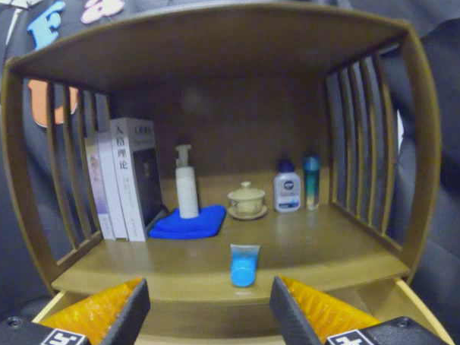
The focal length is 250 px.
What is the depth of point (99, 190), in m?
0.441
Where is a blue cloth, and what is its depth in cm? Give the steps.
Pixel: (173, 228)
Edges: (152, 227), (223, 220)
Span in pixels = √((223 − 152)² + (227 − 220)²) = 71 px
Actual span ≈ 14.5 cm
Distance = focal length × actual span / span in pixels = 250 × 14.5 / 71 = 51.1 cm
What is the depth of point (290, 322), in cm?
9.8
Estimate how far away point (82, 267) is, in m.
0.346
